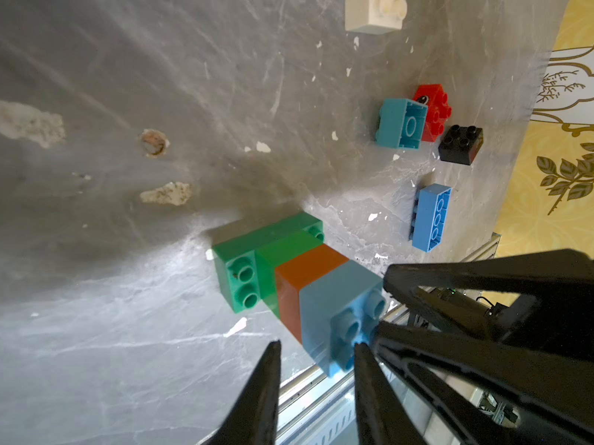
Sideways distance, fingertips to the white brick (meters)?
0.033 right
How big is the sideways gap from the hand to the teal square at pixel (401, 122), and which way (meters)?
0.061 right
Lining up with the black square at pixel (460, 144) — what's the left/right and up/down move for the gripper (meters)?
0.149 right / 0.034 up
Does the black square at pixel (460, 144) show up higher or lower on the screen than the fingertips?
higher
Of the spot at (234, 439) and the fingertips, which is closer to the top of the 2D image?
the fingertips
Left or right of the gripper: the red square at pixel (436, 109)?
right
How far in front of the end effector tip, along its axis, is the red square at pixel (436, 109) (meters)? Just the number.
0.158
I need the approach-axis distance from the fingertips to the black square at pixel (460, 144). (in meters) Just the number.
0.194
